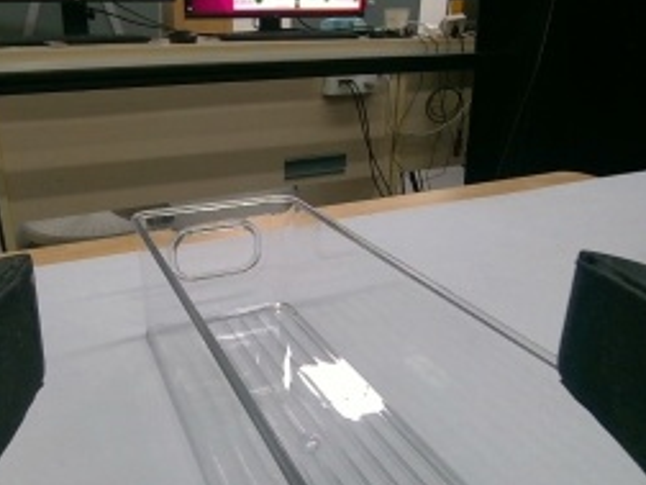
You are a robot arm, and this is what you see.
Report the depth value at pixel x=62, y=186. Reply in plain English.
About 1.37 m from the camera.
Work out how much farther pixel x=480, y=80 lies from the camera than pixel x=144, y=365 does. Reply in plain English.
Something like 1.29 m.
Report the depth value at pixel x=624, y=129. Reply in plain English.
It's 1.61 m away.
For this image, is pixel x=37, y=83 less than 2.2 m away from the camera? Write 1 for yes and 0 for no.
1
How far from pixel x=480, y=80 is pixel x=62, y=186? Reply in plain English.
Best guess: 1.16 m.
When you look at this photo, can you tell me which of the two, pixel x=203, y=293 or pixel x=265, y=183, is positioned farther away from the camera that took it? Reply in plain English.
It would be pixel x=265, y=183.
